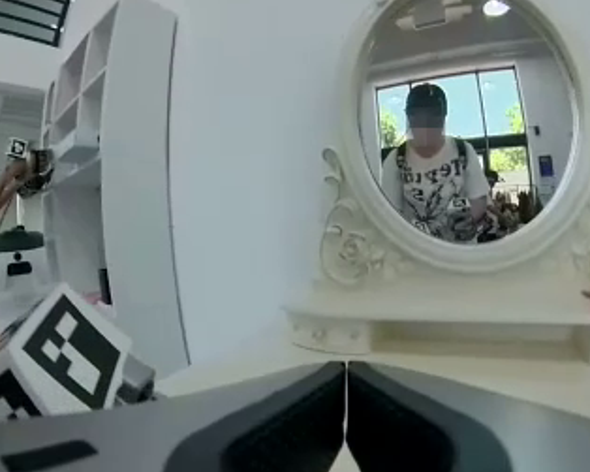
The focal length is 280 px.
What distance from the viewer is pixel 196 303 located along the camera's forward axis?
916mm

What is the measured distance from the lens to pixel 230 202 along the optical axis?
795 mm

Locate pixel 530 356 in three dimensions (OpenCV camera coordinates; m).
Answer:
(0.373, 0.205, 0.347)

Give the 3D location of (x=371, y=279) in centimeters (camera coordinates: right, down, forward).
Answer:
(15.2, 8.9, 55.6)

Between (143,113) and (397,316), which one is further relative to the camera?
(143,113)

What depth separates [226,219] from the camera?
2.648 ft

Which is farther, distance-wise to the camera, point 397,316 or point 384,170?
point 384,170

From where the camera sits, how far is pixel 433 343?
46.3 cm

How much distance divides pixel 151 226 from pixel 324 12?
2.678 ft

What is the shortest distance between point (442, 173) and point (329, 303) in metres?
0.329

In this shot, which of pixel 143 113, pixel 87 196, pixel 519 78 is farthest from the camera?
pixel 87 196

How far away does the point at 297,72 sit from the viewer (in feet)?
2.111

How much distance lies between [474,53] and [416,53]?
0.121 m

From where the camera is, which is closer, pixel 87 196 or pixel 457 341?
pixel 457 341

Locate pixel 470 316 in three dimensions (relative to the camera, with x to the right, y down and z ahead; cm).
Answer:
(25.8, 12.5, 36.6)

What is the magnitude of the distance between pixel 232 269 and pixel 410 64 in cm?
68.7

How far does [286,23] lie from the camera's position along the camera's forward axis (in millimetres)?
653

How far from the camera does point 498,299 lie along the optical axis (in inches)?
15.70

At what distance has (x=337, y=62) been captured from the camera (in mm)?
582

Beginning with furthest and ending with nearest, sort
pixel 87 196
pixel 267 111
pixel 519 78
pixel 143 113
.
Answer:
pixel 87 196, pixel 143 113, pixel 267 111, pixel 519 78

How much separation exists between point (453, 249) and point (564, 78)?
0.395 m

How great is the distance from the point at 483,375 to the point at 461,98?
50.1cm

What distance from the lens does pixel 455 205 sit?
1.559 ft
